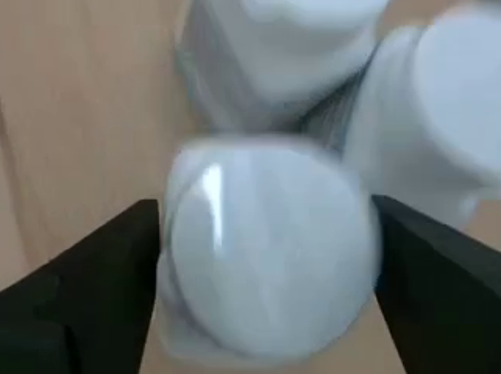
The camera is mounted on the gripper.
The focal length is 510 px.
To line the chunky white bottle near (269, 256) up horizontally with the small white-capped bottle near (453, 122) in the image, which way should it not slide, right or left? left
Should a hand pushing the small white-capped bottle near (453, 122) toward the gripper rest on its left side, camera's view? no
